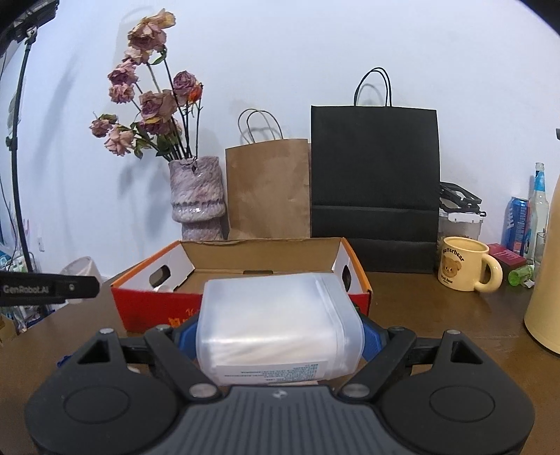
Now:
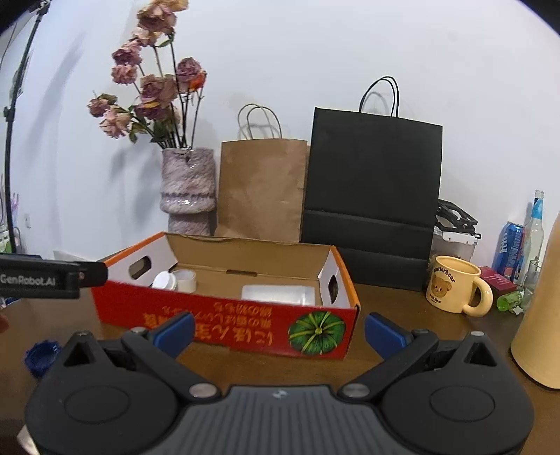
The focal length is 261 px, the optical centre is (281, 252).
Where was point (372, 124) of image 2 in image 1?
[367, 116]
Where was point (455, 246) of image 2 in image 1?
[462, 226]
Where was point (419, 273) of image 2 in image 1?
[429, 256]
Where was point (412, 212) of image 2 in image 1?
[416, 197]
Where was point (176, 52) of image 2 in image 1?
[170, 68]
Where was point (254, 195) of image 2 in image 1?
[263, 196]
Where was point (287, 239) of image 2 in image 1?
[299, 235]
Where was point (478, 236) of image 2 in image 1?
[484, 214]
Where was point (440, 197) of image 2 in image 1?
[442, 179]
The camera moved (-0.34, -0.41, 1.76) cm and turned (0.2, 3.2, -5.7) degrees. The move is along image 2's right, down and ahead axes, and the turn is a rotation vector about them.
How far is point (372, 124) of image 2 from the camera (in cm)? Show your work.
In image 1: (367, 116)
Lens distortion: too large to triangulate
Depth ≈ 41.5 cm
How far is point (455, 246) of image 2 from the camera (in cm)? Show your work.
In image 1: (462, 226)
Lens distortion: too large to triangulate
Depth ≈ 42.9 cm
